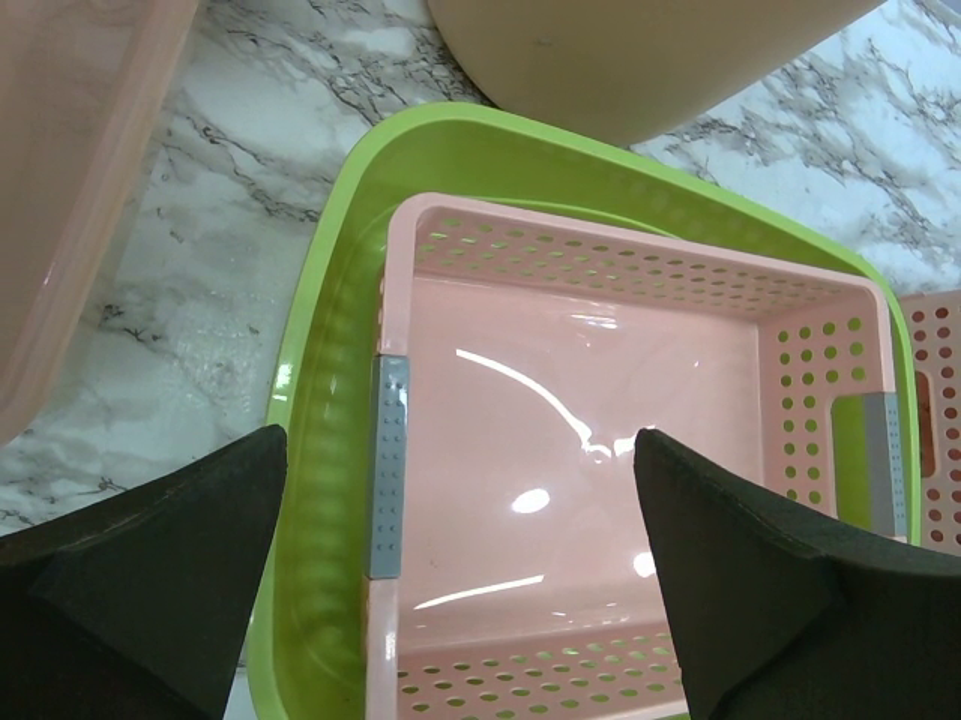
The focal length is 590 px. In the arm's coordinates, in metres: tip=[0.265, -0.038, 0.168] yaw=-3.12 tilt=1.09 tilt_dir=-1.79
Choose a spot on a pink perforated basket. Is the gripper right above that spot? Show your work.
Pink perforated basket: at (556, 336)
Going straight down, the gripper lands at: (387, 448)
Gap right in the picture ≈ 0.120 m
Gap up in the picture ≈ 0.067 m
Picture right, in the arm's axes = (cos(yaw), sin(yaw)) = (cos(-3.12), sin(-3.12)) = (-1.000, -0.022)
Picture up, in the arm's axes = (-sin(yaw), cos(yaw)) = (0.022, -1.000)
Move = gap right × picture right + gap up × picture up = 0.120 × (-1.000, -0.022) + 0.067 × (0.022, -1.000) = (-0.119, -0.070) m
Goal = tip + move = (0.265, -0.038) + (-0.119, -0.070) = (0.146, -0.108) m
Distance to move = √((-0.119)² + (-0.070)²) = 0.138 m
Lined up (within 0.02 m)? 0.138 ≥ 0.02, so no
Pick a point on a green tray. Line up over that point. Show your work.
Green tray: at (455, 149)
Going straight down, the gripper lands at: (387, 448)
Gap right in the picture ≈ 0.032 m
Gap up in the picture ≈ 0.130 m
Picture right, in the arm's axes = (cos(yaw), sin(yaw)) = (cos(-3.12), sin(-3.12)) = (-1.000, -0.022)
Picture up, in the arm's axes = (-sin(yaw), cos(yaw)) = (0.022, -1.000)
Move = gap right × picture right + gap up × picture up = 0.032 × (-1.000, -0.022) + 0.130 × (0.022, -1.000) = (-0.029, -0.131) m
Goal = tip + move = (0.265, -0.038) + (-0.029, -0.131) = (0.236, -0.169) m
Distance to move = √((-0.029)² + (-0.131)²) = 0.134 m
Lined up already (within 0.02 m)? 0.134 ≥ 0.02, so no
